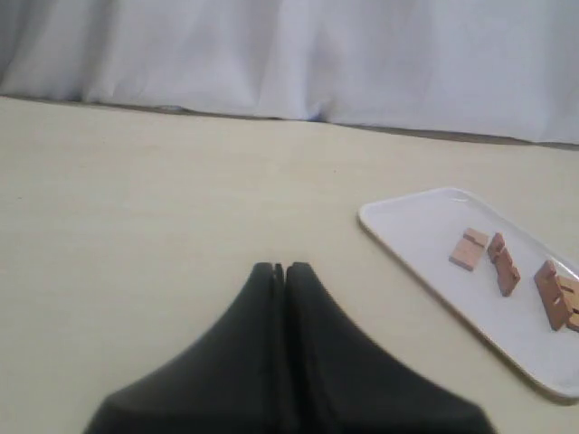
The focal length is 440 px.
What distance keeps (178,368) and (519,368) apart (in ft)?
1.218

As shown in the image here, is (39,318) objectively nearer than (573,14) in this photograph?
Yes

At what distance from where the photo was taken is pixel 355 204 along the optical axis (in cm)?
52.8

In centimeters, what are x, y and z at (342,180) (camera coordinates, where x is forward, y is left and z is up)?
(57.4, -7.1, 2.1)

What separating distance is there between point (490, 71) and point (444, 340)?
501 mm

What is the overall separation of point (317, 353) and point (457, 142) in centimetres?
75.2

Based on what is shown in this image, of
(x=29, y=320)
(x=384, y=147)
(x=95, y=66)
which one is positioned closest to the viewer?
(x=29, y=320)

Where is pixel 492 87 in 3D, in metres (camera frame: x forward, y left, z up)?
(0.727, -0.331, 0.178)

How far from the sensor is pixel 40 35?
0.561 m

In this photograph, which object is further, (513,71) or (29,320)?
(513,71)

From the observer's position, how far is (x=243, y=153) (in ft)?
1.926

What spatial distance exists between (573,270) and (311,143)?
1.174 ft

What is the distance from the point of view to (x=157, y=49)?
23.62 inches

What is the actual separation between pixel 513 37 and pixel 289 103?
14.04 inches

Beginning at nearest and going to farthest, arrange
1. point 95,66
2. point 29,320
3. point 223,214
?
point 29,320 < point 223,214 < point 95,66

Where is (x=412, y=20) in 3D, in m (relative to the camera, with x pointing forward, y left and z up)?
(0.649, -0.181, 0.255)

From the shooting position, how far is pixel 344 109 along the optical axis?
0.713m

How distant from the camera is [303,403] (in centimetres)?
6.2

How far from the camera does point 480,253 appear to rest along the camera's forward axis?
48.4 cm

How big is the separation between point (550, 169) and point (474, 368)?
504mm

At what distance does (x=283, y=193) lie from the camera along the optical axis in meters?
0.520

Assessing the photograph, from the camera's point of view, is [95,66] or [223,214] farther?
[95,66]

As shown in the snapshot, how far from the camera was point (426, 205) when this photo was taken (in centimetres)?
55.5
